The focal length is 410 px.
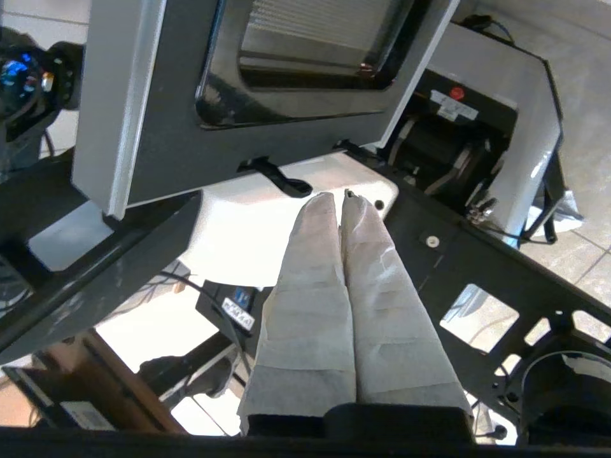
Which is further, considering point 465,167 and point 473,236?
point 465,167

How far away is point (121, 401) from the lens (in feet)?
2.955

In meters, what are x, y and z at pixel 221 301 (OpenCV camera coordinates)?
(-0.114, 0.098, 0.550)

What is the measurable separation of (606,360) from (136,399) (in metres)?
0.868

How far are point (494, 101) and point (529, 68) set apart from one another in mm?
89

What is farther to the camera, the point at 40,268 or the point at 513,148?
the point at 513,148

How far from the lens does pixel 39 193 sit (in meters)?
0.255

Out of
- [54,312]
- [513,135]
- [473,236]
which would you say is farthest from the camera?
[513,135]

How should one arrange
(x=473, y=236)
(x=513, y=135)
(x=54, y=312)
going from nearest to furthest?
(x=54, y=312)
(x=473, y=236)
(x=513, y=135)

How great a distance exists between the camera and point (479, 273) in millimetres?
403

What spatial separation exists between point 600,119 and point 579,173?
0.125 m

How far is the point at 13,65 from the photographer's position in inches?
17.77

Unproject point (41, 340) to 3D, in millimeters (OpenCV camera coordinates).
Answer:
(-135, 57, 204)

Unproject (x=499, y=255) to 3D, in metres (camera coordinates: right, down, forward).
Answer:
(0.185, 0.025, 0.391)

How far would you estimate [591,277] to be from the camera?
990 mm

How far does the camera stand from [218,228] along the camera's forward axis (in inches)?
10.12

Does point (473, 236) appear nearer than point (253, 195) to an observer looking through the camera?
No

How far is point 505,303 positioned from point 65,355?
0.973 m

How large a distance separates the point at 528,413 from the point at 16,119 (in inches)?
24.43

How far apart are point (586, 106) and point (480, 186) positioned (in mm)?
339

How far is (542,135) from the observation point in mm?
806

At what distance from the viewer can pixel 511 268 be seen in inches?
15.27

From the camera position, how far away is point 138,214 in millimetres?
231
